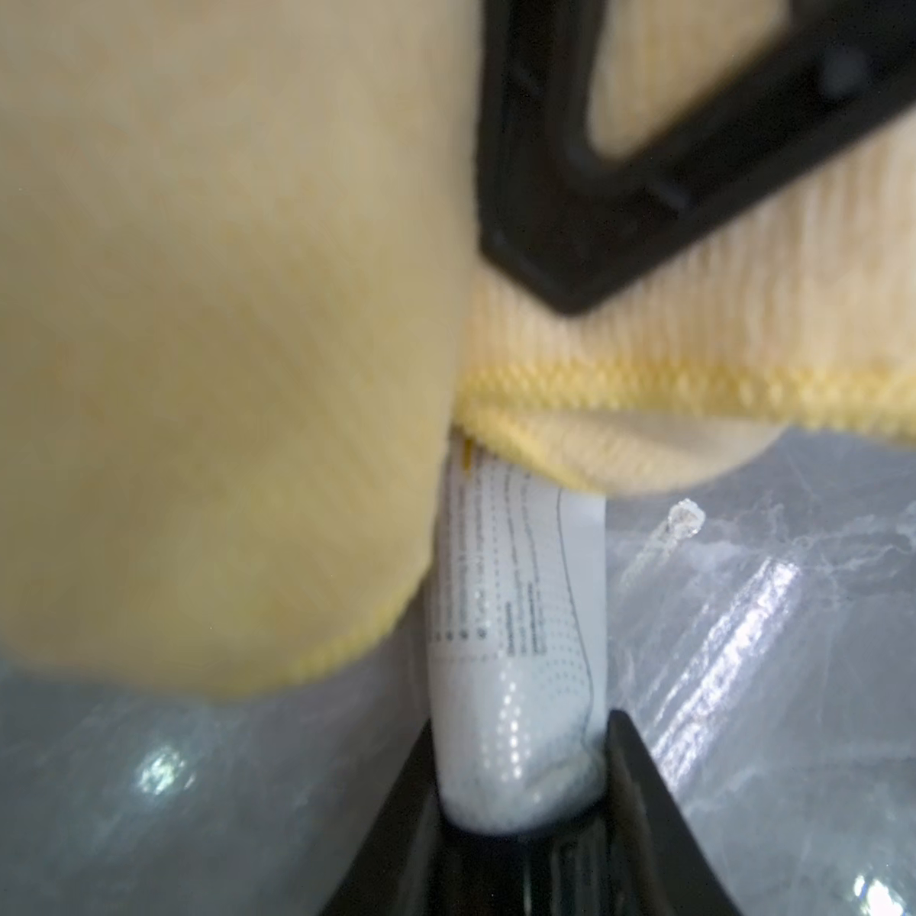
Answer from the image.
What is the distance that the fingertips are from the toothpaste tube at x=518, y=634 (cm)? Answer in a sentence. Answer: The distance from the fingertips to the toothpaste tube at x=518, y=634 is 2.5 cm.
